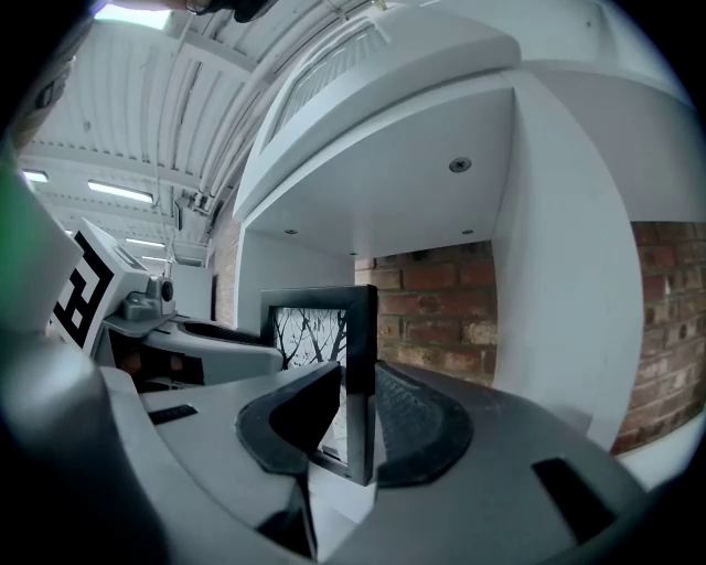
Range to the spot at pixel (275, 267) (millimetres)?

212 millimetres.

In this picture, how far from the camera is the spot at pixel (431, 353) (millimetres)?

324 millimetres.

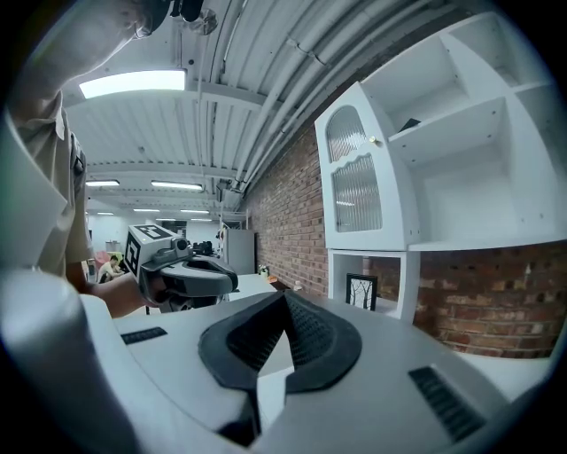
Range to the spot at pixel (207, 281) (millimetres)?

140 millimetres.

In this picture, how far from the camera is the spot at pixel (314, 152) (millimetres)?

1098 millimetres.

